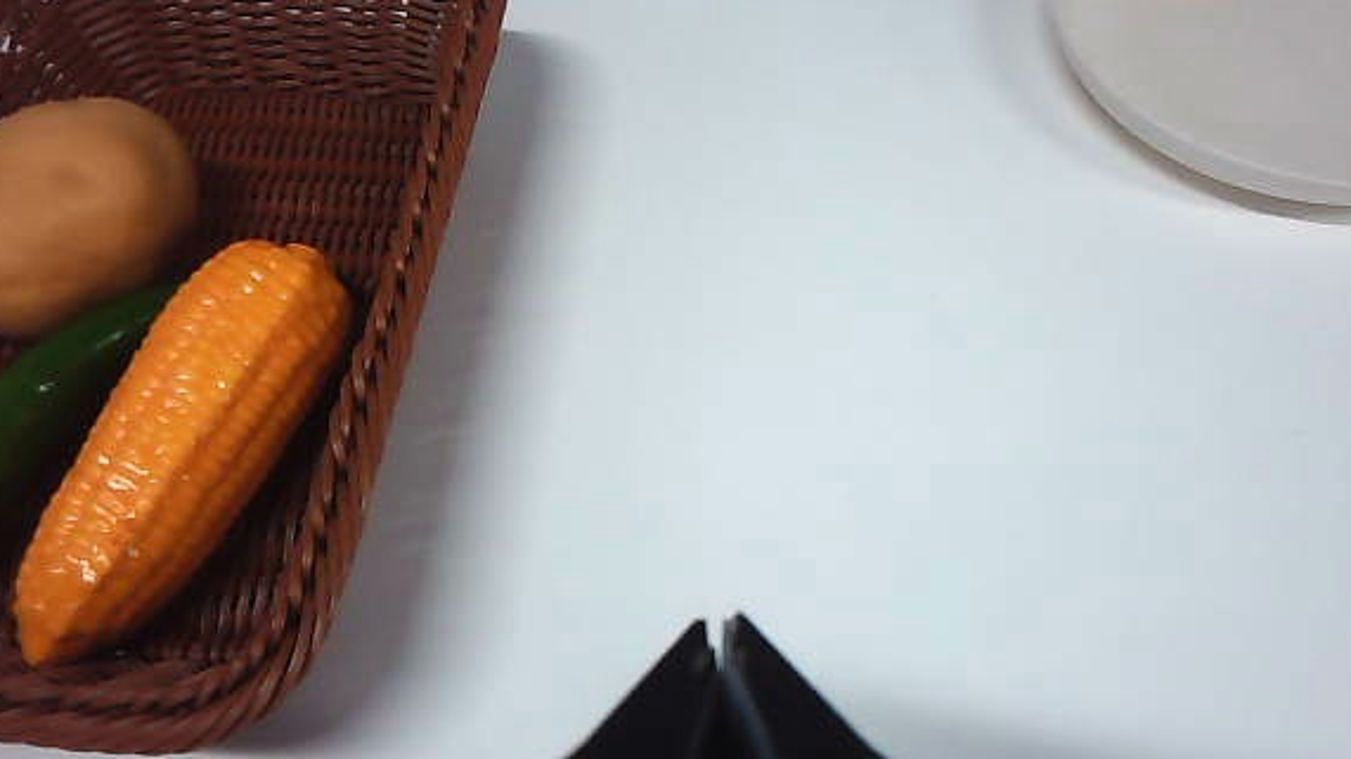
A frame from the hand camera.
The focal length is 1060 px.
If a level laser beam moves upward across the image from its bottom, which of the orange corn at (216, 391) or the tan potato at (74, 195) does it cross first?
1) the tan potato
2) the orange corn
2
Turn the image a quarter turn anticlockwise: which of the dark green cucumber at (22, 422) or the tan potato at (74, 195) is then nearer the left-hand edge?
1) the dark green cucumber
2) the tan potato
2
